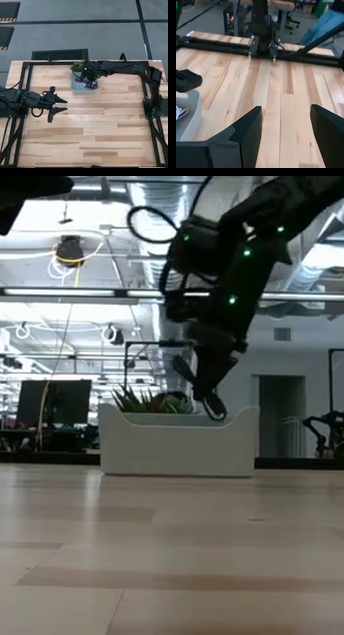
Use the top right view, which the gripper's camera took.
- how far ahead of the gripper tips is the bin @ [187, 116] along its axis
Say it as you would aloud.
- Twenty-three centimetres.
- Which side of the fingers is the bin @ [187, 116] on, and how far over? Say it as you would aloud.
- Left: twenty-two centimetres.
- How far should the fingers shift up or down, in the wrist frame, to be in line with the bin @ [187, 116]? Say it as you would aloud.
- Down: fourteen centimetres.
